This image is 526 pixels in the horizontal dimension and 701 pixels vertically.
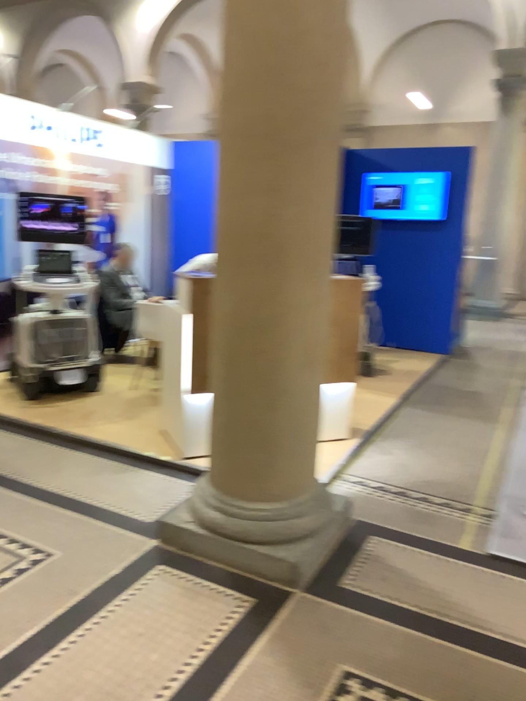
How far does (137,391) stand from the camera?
4.82 meters

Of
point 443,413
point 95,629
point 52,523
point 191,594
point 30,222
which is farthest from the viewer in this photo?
point 443,413

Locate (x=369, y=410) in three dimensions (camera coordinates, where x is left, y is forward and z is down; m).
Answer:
(-0.79, 4.23, 0.49)

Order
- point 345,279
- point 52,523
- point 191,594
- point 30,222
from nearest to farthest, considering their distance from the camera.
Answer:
point 191,594
point 52,523
point 345,279
point 30,222

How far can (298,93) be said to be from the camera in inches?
88.2

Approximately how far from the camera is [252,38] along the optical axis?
2.22 metres

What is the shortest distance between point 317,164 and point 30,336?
10.5ft

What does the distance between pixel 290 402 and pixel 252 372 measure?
21cm

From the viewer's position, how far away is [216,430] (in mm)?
2600

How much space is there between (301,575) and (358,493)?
963 millimetres

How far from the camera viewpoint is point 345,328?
12.3ft

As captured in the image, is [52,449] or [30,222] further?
[30,222]

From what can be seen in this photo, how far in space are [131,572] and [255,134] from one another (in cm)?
187

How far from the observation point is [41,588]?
2322 mm

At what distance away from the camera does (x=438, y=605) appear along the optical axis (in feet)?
7.66

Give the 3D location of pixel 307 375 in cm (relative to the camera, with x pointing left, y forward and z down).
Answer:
(-19, 252, 14)

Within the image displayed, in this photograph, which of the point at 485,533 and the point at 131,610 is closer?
the point at 131,610

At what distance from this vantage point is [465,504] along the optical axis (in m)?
3.25

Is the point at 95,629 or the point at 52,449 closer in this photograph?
the point at 95,629

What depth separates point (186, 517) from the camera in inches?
107

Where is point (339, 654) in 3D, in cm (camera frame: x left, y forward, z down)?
(-27, 204, 109)

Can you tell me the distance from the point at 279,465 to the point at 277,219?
1.06m

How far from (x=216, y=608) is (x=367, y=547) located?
32.7 inches
